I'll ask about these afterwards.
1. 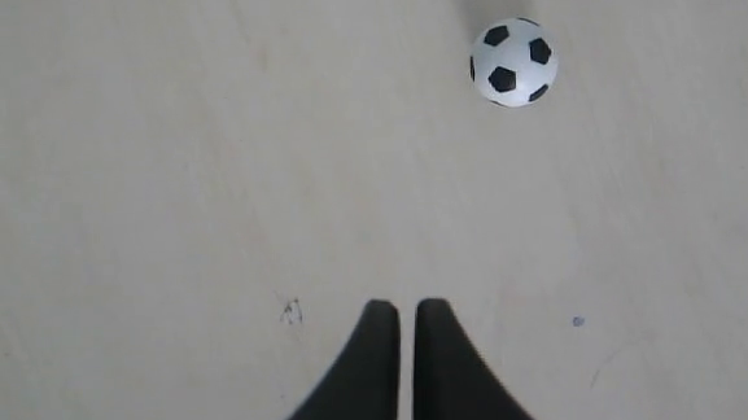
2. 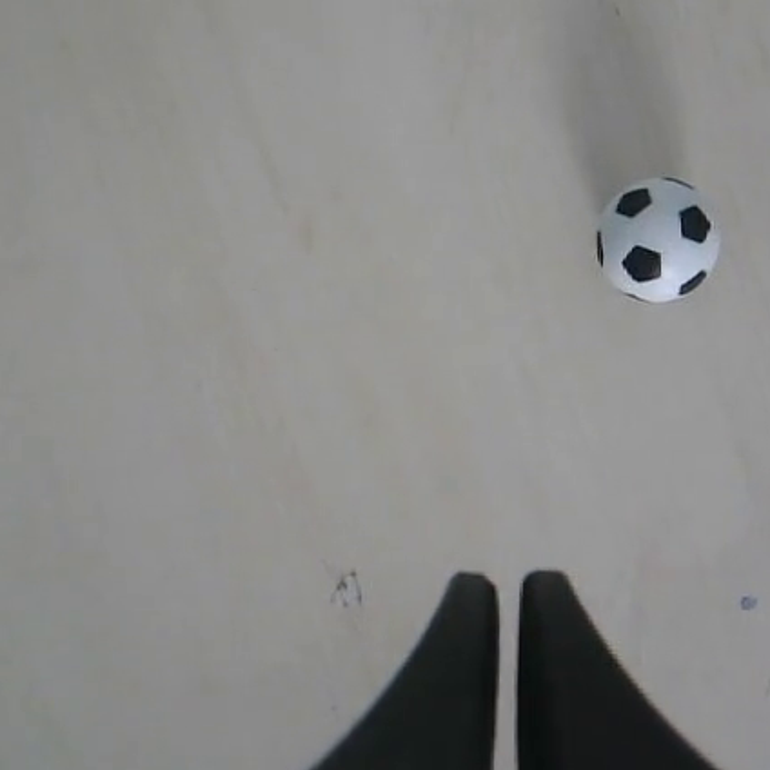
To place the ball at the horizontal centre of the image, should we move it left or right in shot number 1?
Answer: left
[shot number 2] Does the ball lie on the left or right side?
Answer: right
